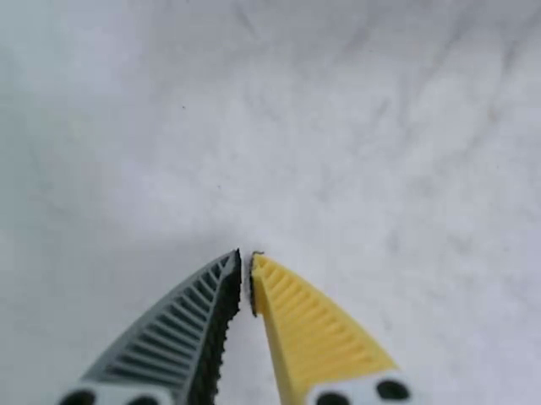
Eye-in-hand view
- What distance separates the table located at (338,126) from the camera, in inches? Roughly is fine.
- 5in.
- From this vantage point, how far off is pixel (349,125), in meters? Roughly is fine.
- 0.13m.
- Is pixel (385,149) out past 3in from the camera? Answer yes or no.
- Yes.
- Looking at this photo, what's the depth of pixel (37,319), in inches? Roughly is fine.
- 6in.
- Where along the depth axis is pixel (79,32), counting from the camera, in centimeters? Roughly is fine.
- 14cm.
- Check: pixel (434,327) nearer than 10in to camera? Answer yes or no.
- Yes.
